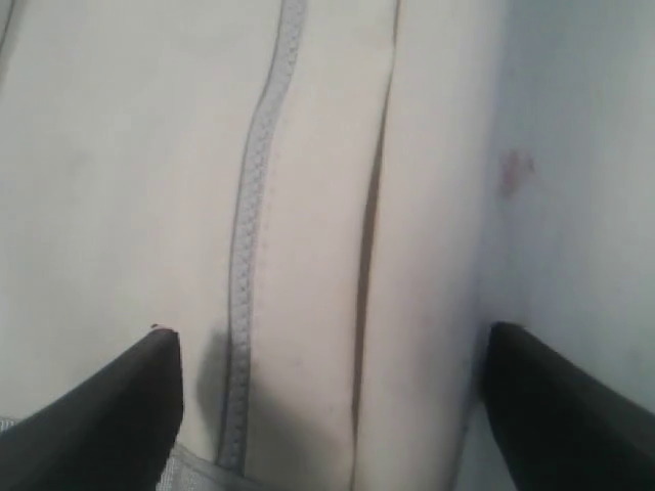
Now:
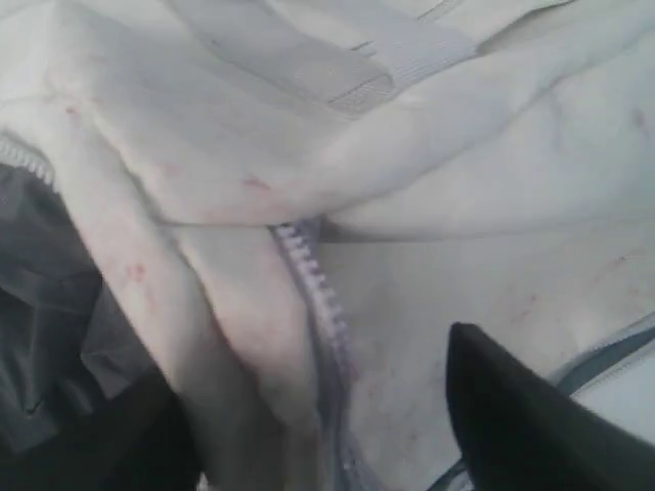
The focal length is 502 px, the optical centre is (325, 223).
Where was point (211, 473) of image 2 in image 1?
moved
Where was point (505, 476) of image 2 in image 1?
on the gripper
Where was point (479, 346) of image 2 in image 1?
on the gripper
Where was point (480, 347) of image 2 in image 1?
on the gripper
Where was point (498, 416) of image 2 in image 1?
on the gripper
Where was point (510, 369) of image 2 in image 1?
on the gripper
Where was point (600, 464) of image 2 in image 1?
on the gripper
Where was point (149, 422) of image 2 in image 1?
on the gripper
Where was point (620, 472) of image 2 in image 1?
on the gripper
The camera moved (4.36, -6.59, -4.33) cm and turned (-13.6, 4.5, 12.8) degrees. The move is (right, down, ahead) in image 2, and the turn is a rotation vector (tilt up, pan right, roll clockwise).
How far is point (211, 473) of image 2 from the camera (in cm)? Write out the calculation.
Match in image 1: it moved, so can't triangulate
Depth by eye ≈ 9.7 cm
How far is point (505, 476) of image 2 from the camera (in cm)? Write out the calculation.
Match in image 1: it moves with the camera, so can't triangulate
Depth by eye ≈ 8.8 cm
